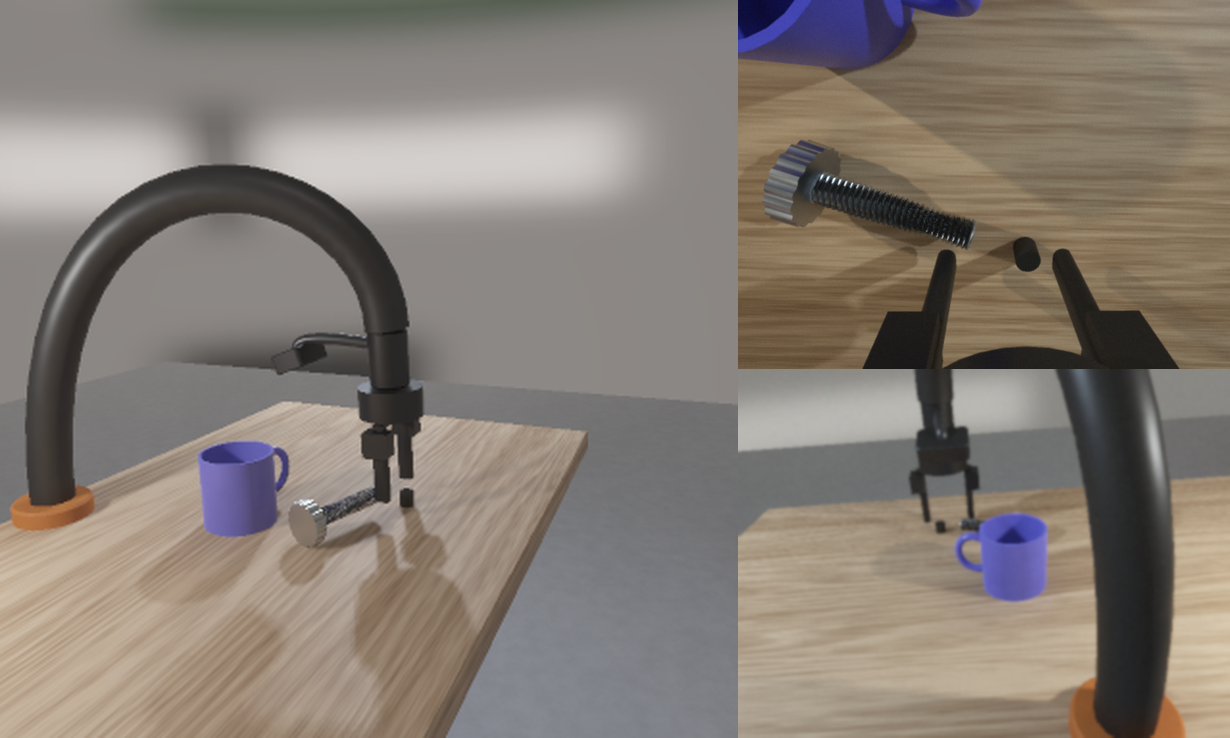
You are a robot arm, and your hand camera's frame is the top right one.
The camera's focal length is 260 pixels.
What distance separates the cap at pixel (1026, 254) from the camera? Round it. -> 18 cm
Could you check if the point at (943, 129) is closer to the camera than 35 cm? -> yes
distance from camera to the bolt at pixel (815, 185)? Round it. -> 14 cm
